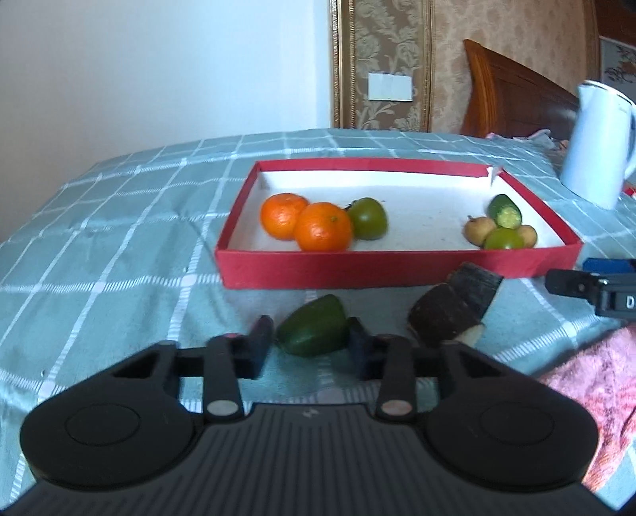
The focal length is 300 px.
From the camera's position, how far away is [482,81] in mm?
861

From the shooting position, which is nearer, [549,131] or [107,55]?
[107,55]

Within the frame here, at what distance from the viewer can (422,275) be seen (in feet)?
0.62

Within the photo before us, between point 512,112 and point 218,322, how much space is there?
142.0 cm

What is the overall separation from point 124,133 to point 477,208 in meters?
0.86

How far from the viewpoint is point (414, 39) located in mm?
747

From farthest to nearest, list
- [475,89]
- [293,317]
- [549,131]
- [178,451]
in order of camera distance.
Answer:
[549,131], [475,89], [293,317], [178,451]

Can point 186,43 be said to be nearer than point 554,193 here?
No

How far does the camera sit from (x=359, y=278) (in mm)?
191

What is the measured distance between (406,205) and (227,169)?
0.26m

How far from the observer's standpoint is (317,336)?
140 millimetres

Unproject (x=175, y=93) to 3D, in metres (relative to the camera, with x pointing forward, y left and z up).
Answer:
(0.676, 0.372, 0.435)

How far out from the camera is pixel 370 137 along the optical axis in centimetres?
56.6

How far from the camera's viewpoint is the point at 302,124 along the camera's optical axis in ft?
2.83

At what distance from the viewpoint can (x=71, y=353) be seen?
143 mm

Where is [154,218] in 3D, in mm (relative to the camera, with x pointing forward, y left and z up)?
(293, 170, 36)

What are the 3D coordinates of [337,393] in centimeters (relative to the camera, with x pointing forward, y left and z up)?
(13.4, -1.4, -7.1)

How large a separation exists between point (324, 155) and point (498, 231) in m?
0.31

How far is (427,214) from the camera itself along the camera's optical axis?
284 mm

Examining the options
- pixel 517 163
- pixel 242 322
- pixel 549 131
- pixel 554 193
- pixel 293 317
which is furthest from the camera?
pixel 549 131

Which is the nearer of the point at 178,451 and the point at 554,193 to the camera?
the point at 178,451

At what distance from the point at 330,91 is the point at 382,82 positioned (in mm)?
186

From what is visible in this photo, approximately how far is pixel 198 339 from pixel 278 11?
88.7 cm
